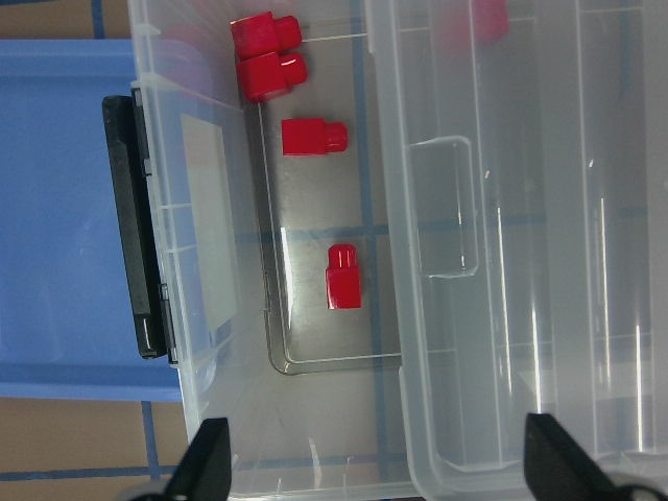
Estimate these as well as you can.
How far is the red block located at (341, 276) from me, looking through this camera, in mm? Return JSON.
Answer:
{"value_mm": 434}
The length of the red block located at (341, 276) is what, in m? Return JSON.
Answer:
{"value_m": 0.058}
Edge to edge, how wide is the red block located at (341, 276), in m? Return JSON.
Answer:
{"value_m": 0.030}
